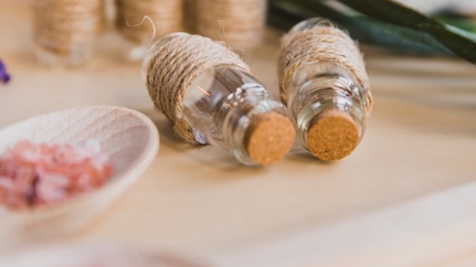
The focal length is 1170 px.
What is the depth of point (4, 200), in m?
0.295
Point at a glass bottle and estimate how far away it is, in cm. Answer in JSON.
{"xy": [217, 99], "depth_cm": 33.8}
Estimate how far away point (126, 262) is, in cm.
26.4
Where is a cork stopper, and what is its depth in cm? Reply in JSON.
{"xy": [268, 138], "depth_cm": 32.5}
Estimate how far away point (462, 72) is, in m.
0.431
